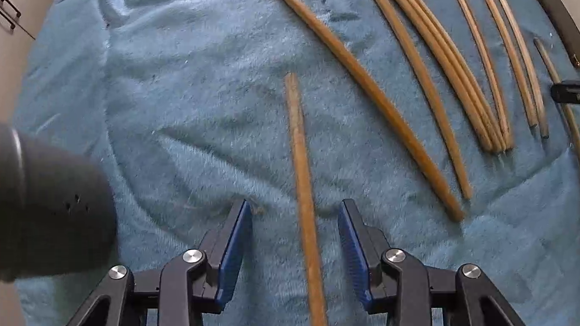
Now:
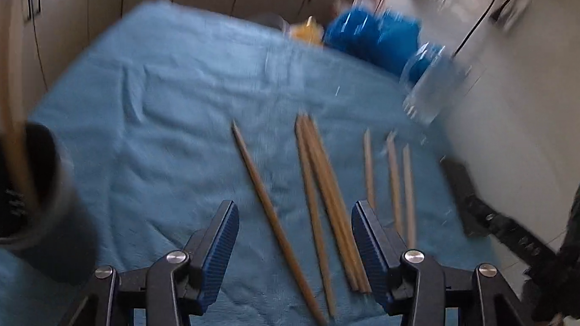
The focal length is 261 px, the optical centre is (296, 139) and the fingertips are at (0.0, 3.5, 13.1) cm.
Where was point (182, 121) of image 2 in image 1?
out of view
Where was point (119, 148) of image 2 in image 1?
[106, 59]
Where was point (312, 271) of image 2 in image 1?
[427, 130]
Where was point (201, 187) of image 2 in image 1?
[225, 52]
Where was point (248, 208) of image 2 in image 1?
[305, 54]
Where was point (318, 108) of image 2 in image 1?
out of view
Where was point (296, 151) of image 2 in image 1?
out of view
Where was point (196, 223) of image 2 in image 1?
[230, 105]
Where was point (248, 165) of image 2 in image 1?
out of view
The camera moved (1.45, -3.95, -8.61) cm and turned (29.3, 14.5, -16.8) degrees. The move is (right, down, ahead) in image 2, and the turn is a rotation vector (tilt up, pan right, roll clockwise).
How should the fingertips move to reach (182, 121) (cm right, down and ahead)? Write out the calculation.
In image 1: out of view, so can't triangulate
Depth ≈ 27.4 cm
Right of the camera ≈ -12.9 cm
Down from the camera ≈ -2.0 cm
Offset = (right, down, depth) − fingertips = (-12.9, -2.0, 27.4) − (0.0, 3.5, 13.1) = (-12.9, -5.5, 14.3) cm
If I closed now, would that point be between the fingertips? no
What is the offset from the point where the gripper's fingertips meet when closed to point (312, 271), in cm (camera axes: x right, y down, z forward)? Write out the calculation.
In image 1: (427, 130)
Lens distortion: too large to triangulate
Depth ≈ 21.7 cm
Right of the camera ≈ 1.5 cm
Down from the camera ≈ 12.1 cm
Offset = (right, down, depth) − fingertips = (1.5, 12.1, 21.7) − (0.0, 3.5, 13.1) = (1.5, 8.6, 8.6) cm
If I closed now, would that point be between the fingertips? no
